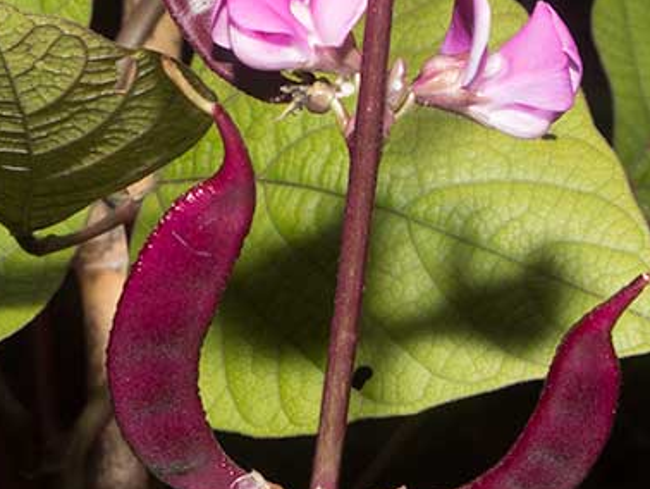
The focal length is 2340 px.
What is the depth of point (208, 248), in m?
0.357
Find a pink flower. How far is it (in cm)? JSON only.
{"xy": [502, 71], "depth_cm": 40.3}
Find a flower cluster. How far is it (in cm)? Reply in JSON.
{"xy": [337, 11], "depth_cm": 39.4}
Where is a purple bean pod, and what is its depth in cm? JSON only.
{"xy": [177, 340], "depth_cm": 36.4}
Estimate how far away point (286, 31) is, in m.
0.388
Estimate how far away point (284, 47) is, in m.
0.390
